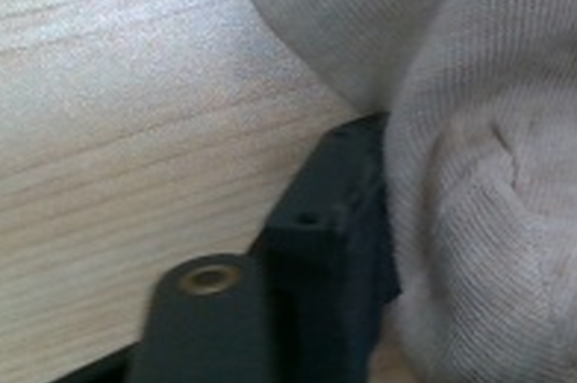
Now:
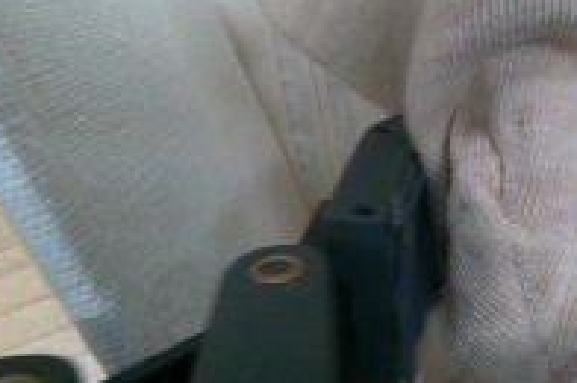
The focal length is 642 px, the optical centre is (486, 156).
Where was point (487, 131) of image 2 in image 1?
moved
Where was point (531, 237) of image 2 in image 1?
moved
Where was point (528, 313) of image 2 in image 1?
moved
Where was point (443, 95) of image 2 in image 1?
moved
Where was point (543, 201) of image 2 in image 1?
moved
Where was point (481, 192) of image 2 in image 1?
moved
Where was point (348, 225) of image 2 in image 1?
on the gripper
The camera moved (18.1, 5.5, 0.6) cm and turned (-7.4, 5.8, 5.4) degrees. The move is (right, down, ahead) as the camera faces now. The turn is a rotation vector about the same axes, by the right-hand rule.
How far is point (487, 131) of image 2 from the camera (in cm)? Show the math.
Match in image 1: it moved, so can't triangulate
Depth by eye ≈ 9.2 cm
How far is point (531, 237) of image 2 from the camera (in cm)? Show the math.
Match in image 1: it moved, so can't triangulate
Depth by eye ≈ 9.0 cm
